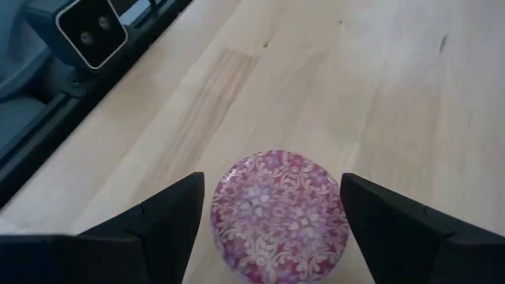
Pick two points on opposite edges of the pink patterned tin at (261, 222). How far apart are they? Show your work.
Physical span ~ 5.4 cm
Endpoints: (213, 233), (341, 204)
Span in pixels = sqrt((341 - 213)**2 + (233 - 204)**2) = 131 px
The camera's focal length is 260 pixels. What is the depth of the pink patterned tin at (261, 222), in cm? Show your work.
Depth = focal length * physical span / span in pixels = 260 * 5.4 / 131 = 10.7 cm
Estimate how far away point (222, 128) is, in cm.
17.6
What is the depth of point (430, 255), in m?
0.060
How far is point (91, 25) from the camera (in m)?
0.170
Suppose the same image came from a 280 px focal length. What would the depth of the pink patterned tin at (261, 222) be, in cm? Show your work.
Depth = focal length * physical span / span in pixels = 280 * 5.4 / 131 = 11.5 cm
